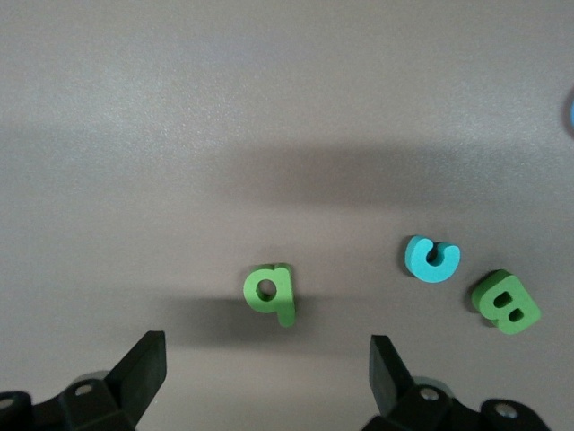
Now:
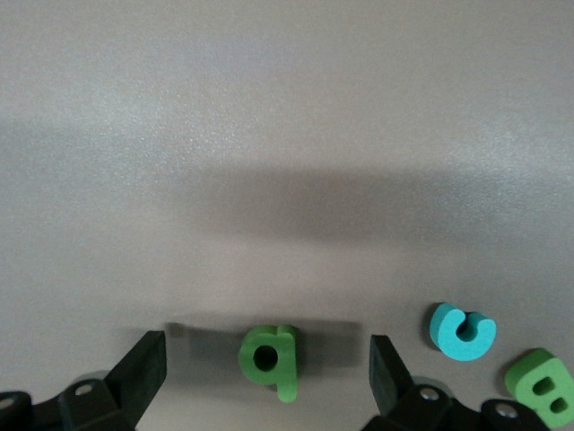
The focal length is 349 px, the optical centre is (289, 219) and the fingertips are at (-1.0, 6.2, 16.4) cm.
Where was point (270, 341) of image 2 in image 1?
[269, 276]
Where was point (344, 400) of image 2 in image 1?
[336, 323]
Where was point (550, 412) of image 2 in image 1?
[509, 321]
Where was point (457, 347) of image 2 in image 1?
[429, 271]
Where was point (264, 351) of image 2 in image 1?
[265, 284]
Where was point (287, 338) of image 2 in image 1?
[283, 272]
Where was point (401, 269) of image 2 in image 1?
[381, 216]
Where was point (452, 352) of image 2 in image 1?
[425, 276]
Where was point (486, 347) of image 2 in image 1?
[453, 269]
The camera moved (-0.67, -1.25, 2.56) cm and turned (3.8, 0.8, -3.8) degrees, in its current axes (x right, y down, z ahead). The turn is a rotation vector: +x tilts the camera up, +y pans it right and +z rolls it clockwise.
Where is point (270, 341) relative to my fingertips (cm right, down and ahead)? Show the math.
Same point in image 1: (269, 276)
Lens distortion: small
With the camera's turn undone = (269, 276) rotated by (-3.8, -0.8, 3.8) degrees = (259, 298)
Disparity in y = 298 - 341 = -43 px
Pixels from centre = 298 - 219 = 79 px
Depth = (focal length * move down - pixels from centre * move ahead) / disparity = (349 * (-1.25) - 79 * 2.56) / (-43) = (-436.25 - 202.24) / (-43) = -638.49 / (-43) = 14.8 cm
Right of the camera = (x - centre x) * depth / focal length = (270 - 289) * 14.8 / 349 = -0.8 cm
Down from the camera = (y - centre y) * depth / focal length = (341 - 219) * 14.8 / 349 = 5.2 cm
Offset = (right, down, depth) - fingertips = (-0.8, 5.2, 14.8) - (-1.0, 6.2, 16.4) = (0.2, -1.0, -1.6) cm
Between the fingers? maybe
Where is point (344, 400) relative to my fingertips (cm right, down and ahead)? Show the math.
Same point in image 1: (336, 323)
Lens distortion: small
With the camera's turn undone = (336, 323) rotated by (-3.8, -0.8, 3.8) degrees = (324, 351)
Disparity in y = 351 - 400 = -49 px
Pixels from centre = 351 - 219 = 132 px
Depth = (focal length * move down - pixels from centre * move ahead) / disparity = (349 * (-1.25) - 132 * 2.56) / (-49) = (-436.25 - 337.92) / (-49) = -774.17 / (-49) = 15.8 cm
Right of the camera = (x - centre x) * depth / focal length = (344 - 289) * 15.8 / 349 = 2.5 cm
Down from the camera = (y - centre y) * depth / focal length = (400 - 219) * 15.8 / 349 = 8.2 cm
Offset = (right, down, depth) - fingertips = (2.5, 8.2, 15.8) - (-1.0, 6.2, 16.4) = (3.5, 2.0, -0.6) cm
Between the fingers? no
